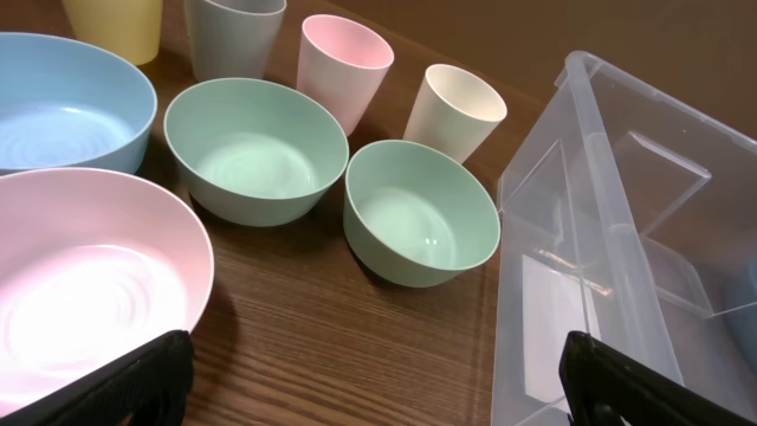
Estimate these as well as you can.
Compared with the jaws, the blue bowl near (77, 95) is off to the left.
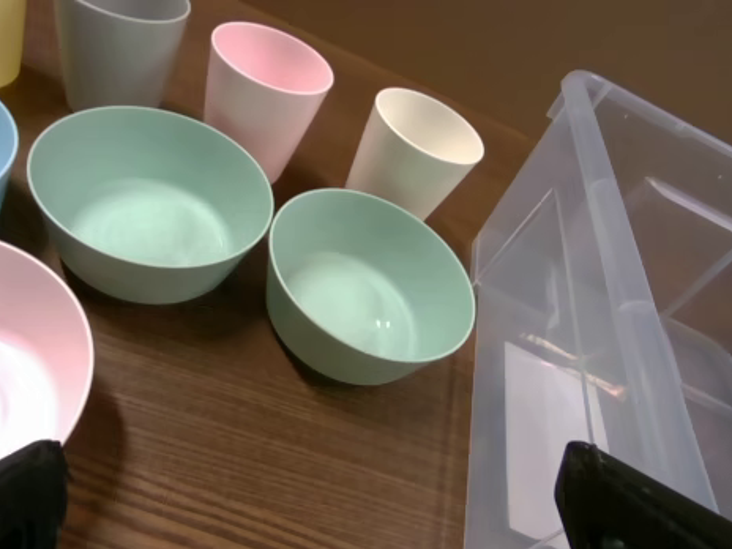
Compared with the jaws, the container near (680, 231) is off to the right.
